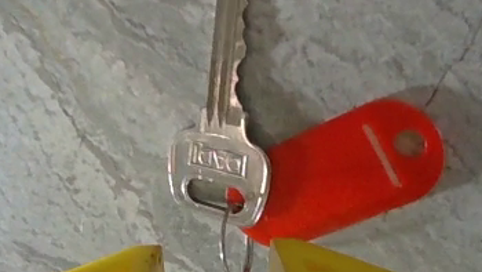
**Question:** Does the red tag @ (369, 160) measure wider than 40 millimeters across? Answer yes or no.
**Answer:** No.

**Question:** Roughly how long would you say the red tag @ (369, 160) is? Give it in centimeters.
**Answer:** Around 3.8 centimeters.

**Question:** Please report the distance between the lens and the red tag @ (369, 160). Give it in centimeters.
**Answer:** Around 10.7 centimeters.

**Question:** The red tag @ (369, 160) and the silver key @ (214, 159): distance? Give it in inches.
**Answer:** Around 1.4 inches.

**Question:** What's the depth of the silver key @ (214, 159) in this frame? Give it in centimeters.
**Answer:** Around 12.3 centimeters.

